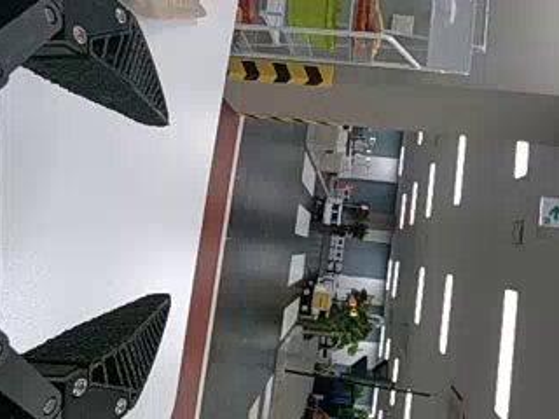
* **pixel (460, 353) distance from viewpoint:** 5.1 meters
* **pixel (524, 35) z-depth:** 2.0 meters
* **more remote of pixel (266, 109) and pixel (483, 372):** Pixel (483, 372)
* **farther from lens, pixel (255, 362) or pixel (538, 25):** Pixel (255, 362)
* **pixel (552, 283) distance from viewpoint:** 2.9 meters
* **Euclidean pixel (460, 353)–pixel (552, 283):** 2.6 meters
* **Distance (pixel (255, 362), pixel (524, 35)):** 4.3 meters
